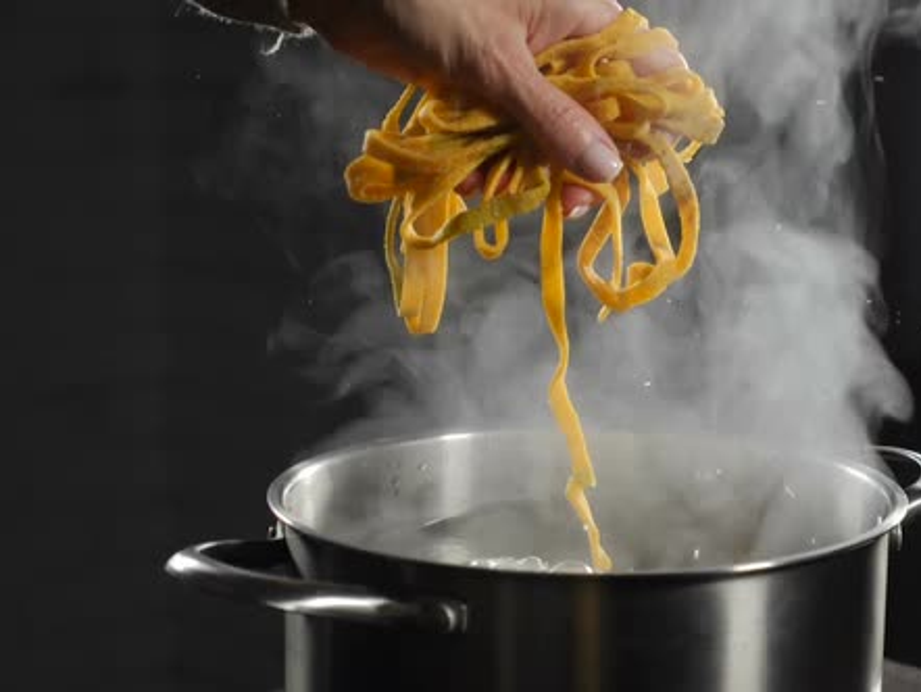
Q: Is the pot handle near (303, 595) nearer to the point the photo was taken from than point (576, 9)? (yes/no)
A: yes
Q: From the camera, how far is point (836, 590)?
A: Roughly 76 cm from the viewpoint.
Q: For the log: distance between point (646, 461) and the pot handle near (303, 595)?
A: ~24 cm
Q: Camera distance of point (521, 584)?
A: That's 72 cm.
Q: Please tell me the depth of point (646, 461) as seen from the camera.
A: Looks like 92 cm.
